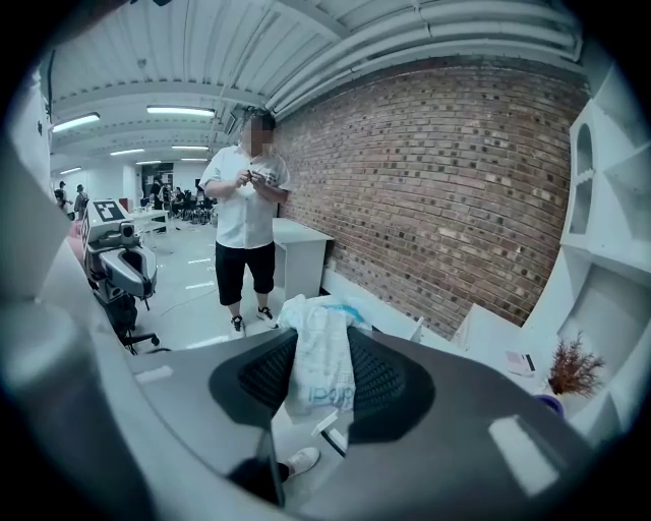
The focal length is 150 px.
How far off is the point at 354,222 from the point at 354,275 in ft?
1.80

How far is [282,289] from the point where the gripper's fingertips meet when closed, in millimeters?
1687

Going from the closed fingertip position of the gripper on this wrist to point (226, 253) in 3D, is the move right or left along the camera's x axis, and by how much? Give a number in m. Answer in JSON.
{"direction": "left", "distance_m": 0.666}

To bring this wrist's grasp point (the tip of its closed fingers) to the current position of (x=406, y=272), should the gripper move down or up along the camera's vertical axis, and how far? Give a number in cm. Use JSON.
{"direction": "down", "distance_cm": 8.0}

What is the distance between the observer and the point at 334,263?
1798mm

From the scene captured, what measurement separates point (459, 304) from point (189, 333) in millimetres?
2206

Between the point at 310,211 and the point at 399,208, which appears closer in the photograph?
the point at 399,208

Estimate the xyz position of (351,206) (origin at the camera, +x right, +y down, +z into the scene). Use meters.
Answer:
(0.267, -0.506, 1.498)

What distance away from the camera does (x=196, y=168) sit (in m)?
5.39

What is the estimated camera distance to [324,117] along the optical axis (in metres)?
1.54

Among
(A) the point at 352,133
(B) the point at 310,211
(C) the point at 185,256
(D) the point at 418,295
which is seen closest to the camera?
(D) the point at 418,295

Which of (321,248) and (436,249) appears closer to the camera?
(436,249)

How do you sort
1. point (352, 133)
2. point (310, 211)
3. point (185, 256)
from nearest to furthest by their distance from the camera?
point (352, 133), point (310, 211), point (185, 256)

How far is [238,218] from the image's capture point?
34.38 inches

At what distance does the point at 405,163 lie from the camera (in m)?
1.02

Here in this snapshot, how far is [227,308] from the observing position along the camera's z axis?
142.8 cm

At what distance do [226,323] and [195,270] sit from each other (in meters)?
1.32

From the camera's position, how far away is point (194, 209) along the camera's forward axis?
184.53 inches

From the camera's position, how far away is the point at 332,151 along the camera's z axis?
155.8 centimetres

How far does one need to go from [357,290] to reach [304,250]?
2.249 feet

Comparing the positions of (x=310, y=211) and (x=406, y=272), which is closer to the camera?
(x=406, y=272)

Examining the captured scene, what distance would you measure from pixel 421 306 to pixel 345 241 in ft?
3.16

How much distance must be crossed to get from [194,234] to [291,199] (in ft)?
10.59

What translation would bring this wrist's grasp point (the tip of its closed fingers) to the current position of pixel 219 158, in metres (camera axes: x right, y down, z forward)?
(-0.635, -0.647, 0.622)

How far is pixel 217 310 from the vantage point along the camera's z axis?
4.460 feet

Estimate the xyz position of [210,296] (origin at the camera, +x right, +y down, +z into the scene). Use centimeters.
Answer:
(-135.0, 47.8, 152.6)

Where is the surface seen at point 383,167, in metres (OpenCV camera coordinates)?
(0.504, -0.759, 1.160)
